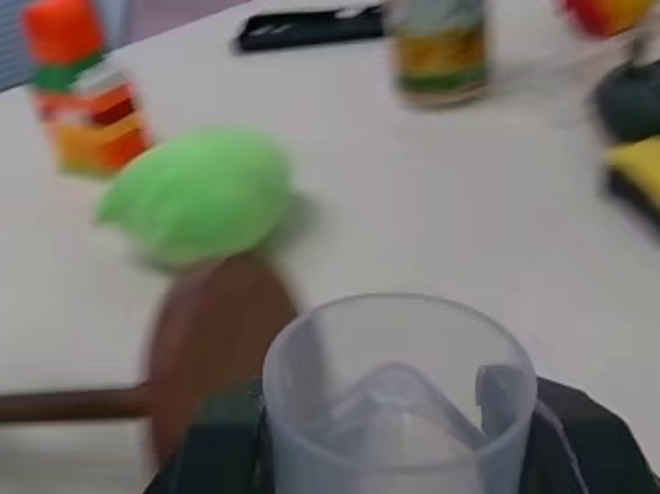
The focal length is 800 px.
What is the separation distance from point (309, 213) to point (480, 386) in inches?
13.73

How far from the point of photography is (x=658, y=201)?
0.364 m

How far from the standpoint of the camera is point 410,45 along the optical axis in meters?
0.527

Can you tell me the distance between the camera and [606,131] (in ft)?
1.472

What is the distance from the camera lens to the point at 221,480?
0.069m

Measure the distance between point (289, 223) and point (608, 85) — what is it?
190 mm

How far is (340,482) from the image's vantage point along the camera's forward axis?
0.076 m

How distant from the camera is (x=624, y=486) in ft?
0.222

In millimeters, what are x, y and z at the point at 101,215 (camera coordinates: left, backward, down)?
(119, -410, -16)

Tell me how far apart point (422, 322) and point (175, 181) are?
0.299 metres

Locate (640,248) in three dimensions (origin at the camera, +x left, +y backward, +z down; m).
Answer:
(-0.142, -0.366, 0.001)

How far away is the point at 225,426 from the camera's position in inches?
3.02

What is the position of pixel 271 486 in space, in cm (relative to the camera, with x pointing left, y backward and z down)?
(0.6, -8.2, 2.6)

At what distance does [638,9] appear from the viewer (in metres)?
0.572

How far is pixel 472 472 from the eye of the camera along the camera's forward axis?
0.074 m
